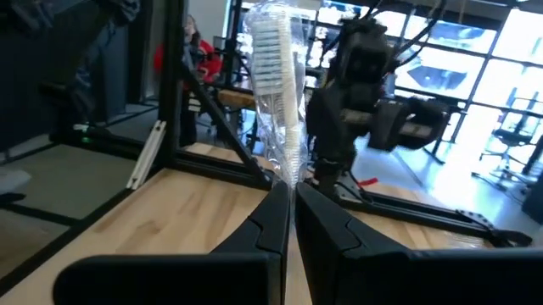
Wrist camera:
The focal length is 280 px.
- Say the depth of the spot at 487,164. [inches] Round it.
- 148 in.
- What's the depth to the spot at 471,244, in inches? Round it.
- 21 in.
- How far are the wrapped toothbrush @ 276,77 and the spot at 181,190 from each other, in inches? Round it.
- 18 in.
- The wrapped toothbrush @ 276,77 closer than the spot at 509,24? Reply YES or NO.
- YES.
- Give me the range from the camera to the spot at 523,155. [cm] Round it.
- 353 cm.
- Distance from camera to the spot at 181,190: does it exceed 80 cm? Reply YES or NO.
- NO.
